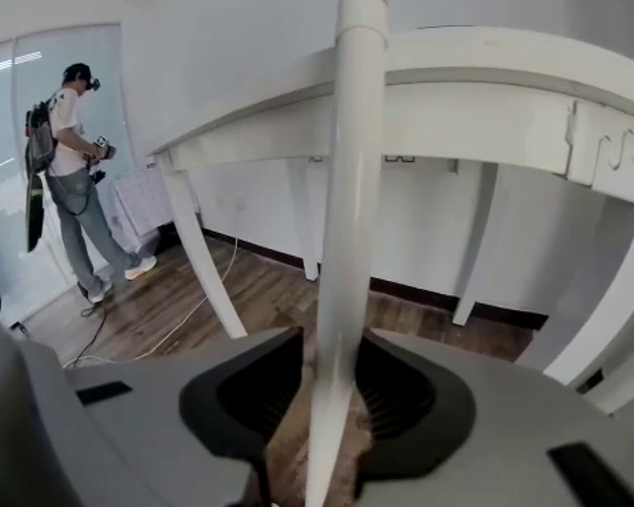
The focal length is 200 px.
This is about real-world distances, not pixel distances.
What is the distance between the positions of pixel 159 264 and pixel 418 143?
5.928 feet

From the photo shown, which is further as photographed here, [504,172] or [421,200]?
[421,200]

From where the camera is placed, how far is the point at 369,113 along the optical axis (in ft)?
0.21

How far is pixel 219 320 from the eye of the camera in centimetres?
86.9

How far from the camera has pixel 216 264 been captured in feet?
4.31

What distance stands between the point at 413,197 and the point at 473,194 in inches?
7.57

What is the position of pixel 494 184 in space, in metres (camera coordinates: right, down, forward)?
(0.509, -0.188, 0.434)

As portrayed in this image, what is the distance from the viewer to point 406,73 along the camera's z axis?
0.237ft

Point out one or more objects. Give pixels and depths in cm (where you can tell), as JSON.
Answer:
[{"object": "handle", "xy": [346, 163], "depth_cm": 7.1}, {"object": "person", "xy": [68, 163]}]

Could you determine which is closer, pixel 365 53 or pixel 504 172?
pixel 365 53

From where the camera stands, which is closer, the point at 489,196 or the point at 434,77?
the point at 434,77

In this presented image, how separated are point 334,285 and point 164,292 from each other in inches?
54.74

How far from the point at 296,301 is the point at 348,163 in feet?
3.02

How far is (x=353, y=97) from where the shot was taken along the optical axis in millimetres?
64

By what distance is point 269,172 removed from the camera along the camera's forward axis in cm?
92.9

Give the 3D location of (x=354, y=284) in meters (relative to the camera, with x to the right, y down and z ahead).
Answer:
(0.015, 0.013, 0.081)

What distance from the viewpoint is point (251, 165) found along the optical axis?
981 mm

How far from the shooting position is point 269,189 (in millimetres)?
989
